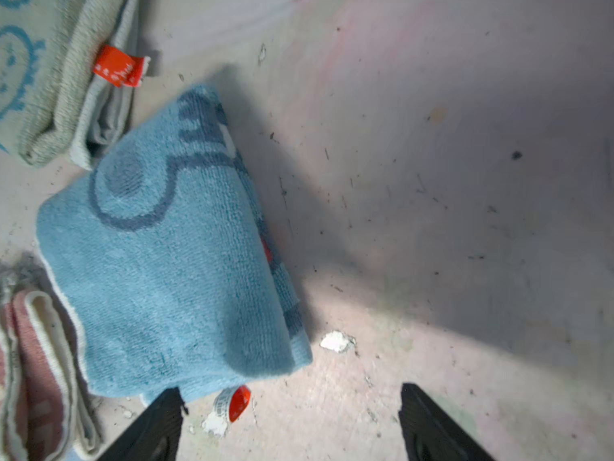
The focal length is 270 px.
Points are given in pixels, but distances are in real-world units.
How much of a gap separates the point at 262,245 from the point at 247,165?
4.5cm

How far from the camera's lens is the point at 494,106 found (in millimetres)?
114

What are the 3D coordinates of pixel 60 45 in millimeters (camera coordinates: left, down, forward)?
(124, -86, 129)

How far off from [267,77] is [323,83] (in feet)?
0.09

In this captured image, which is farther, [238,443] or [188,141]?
[238,443]

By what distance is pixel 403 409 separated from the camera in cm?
9.2

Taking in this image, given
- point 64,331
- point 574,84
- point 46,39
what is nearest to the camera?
point 574,84

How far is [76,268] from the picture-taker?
0.449 ft

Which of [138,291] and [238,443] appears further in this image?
[238,443]

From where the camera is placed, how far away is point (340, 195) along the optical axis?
0.426 feet

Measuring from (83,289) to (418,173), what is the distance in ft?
0.59

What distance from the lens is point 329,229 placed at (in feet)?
0.43

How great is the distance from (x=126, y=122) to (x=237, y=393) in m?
0.16

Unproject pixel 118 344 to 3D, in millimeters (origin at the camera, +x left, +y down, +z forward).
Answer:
(103, 58, 138)

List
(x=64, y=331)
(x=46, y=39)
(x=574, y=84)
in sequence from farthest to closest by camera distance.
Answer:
(x=64, y=331) > (x=46, y=39) > (x=574, y=84)

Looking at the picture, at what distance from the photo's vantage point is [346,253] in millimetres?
131

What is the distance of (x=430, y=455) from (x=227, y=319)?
0.08 metres

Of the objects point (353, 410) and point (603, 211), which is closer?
point (603, 211)

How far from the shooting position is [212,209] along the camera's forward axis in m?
0.11

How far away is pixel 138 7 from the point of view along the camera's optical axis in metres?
0.15

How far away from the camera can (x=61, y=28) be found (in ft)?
0.43

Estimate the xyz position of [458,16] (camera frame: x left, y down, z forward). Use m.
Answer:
(-0.058, -0.078, 0.115)

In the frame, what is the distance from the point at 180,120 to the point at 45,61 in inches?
3.41
